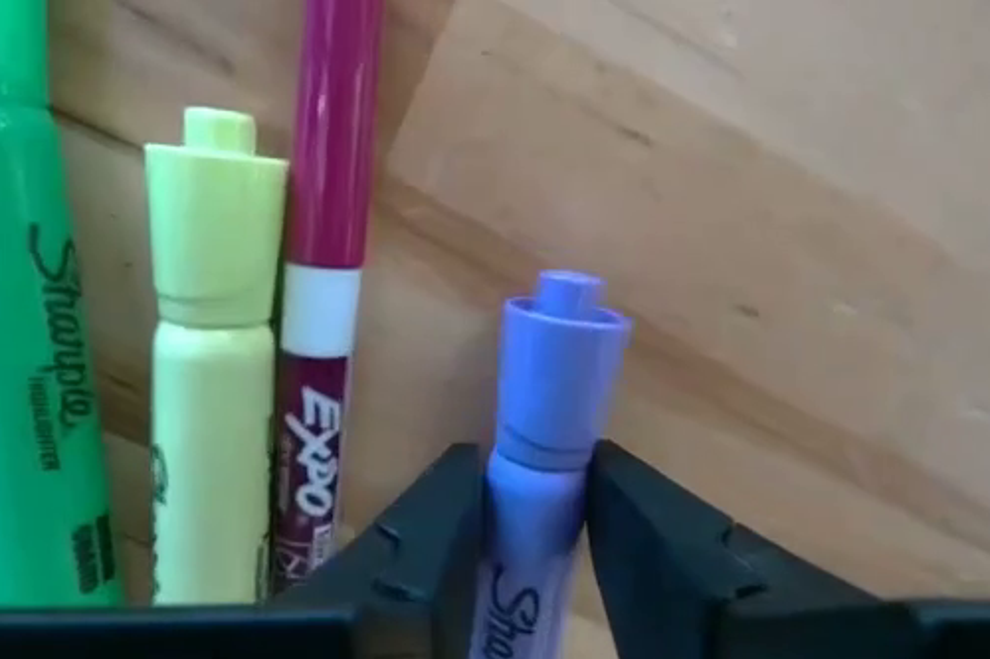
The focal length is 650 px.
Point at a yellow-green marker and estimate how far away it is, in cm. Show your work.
Location: (208, 396)
Opposite edges: (153, 356), (274, 356)
Apparent span = 274 - 153 = 121 px
True span ≈ 1.6 cm
Distance = focal length * true span / apparent span = 650 * 1.6 / 121 = 8.6 cm
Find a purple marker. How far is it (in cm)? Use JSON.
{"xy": [543, 396], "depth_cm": 9.0}
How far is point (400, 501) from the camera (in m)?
0.080
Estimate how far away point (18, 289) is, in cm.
8.7
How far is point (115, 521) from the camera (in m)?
0.112
